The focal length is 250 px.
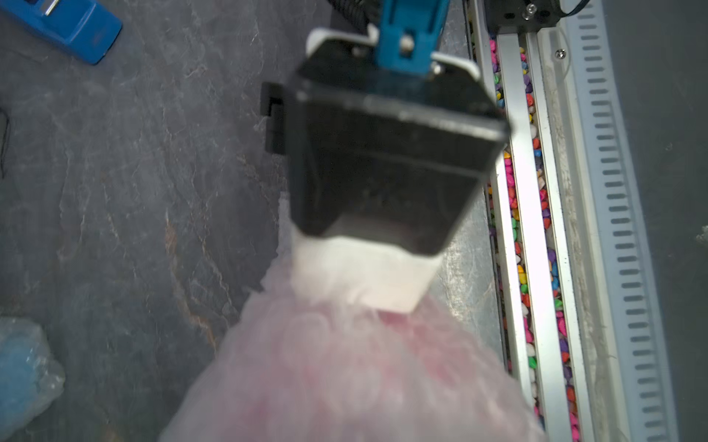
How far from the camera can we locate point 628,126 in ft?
0.783

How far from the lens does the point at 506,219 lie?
0.234 m

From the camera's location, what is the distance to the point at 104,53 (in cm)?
24.8

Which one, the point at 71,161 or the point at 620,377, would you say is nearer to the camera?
the point at 620,377

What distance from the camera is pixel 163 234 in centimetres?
23.0

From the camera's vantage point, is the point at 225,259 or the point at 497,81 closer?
the point at 225,259

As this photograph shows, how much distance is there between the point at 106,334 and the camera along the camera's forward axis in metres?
0.221

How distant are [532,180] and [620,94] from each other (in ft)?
0.397

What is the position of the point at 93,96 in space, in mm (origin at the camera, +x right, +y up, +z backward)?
(-261, 112, -245)

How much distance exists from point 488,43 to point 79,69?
0.411 m

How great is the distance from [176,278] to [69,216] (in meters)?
0.119

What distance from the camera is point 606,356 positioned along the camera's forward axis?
218 mm

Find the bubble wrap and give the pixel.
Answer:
[345, 363]

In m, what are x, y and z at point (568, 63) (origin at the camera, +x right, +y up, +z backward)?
(0.209, 0.144, -0.246)

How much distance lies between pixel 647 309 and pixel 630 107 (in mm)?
180

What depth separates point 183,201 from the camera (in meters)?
0.233

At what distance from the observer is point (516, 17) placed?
24.3 centimetres
